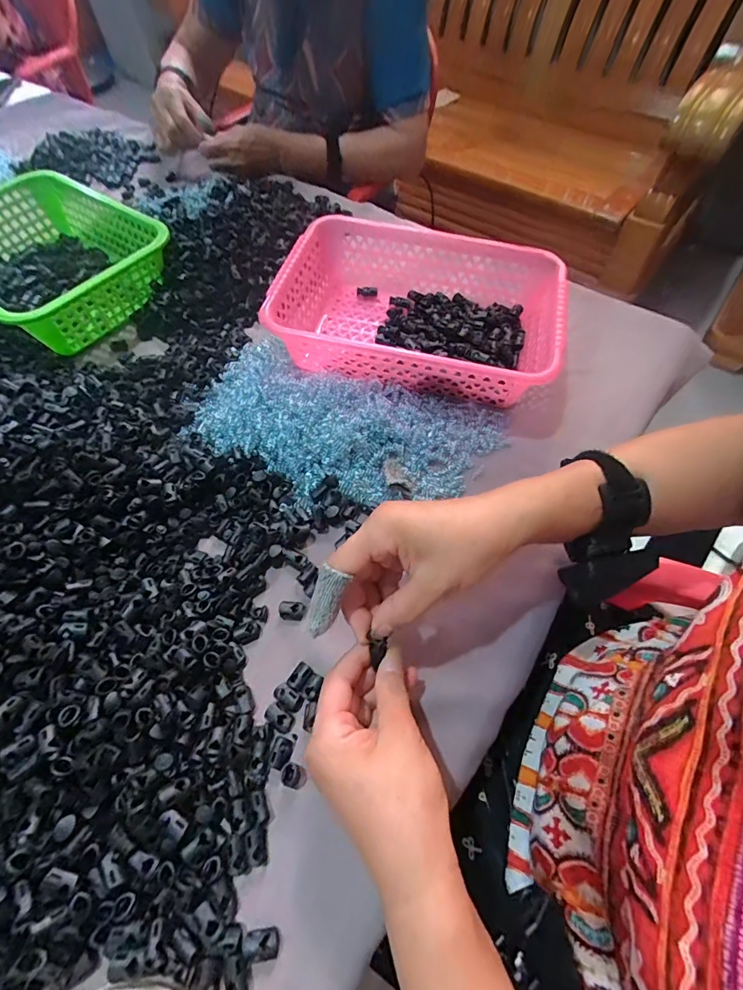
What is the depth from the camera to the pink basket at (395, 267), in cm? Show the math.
Edges: (266, 292), (566, 349)
True span parallel to the image plane: about 35.4 cm
Span in the image = sqrt((566 - 266)^2 + (349 - 292)^2) = 305 px
Focal length: about 430 px
Depth = focal length * true span / span in the image = 430 * 35.4 / 305 = 49.9 cm
